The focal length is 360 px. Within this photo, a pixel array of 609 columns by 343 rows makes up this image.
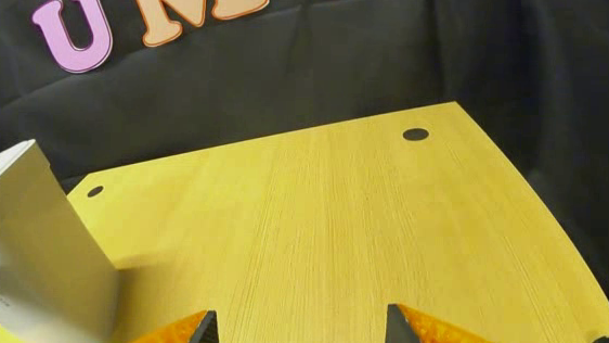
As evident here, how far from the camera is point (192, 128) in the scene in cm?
92.2

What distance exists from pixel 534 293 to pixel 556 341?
0.229 feet

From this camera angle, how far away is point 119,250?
546mm

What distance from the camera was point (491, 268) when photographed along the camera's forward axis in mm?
348

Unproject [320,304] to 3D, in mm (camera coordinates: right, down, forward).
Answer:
(19, 163, 365)

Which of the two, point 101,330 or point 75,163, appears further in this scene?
point 75,163

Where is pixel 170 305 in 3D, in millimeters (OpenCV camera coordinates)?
(-170, 193, 404)

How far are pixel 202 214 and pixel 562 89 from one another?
35.62 inches

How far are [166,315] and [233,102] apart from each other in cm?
63.2

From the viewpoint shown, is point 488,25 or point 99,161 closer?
point 488,25

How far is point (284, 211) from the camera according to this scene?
551 millimetres

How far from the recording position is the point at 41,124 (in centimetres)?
90.2

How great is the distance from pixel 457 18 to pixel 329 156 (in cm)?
49.9

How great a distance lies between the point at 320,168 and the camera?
0.65 meters

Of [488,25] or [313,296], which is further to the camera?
[488,25]

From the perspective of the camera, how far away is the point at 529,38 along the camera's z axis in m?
0.74

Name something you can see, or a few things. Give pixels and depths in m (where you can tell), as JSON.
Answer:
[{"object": "bin", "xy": [36, 263]}, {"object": "wooden table", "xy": [316, 256], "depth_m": 0.439}]

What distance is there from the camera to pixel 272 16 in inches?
29.94
